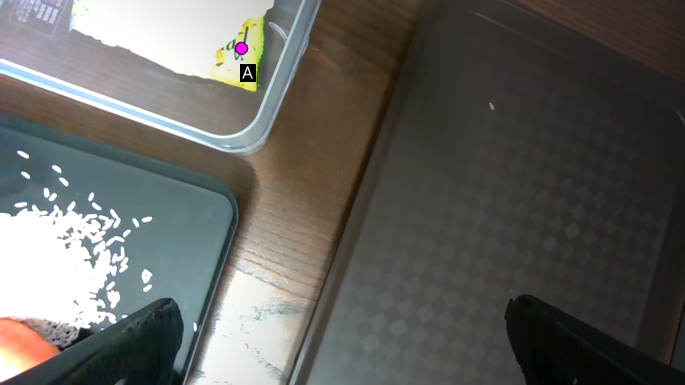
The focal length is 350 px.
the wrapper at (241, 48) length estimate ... 0.04 metres
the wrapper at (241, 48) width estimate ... 0.03 metres
